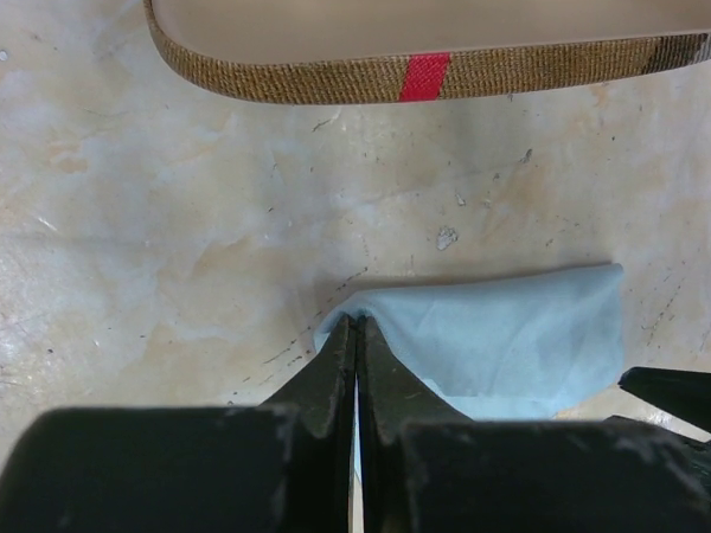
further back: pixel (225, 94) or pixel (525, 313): pixel (525, 313)
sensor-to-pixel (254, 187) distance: 145 millimeters
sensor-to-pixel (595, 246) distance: 197 millimeters
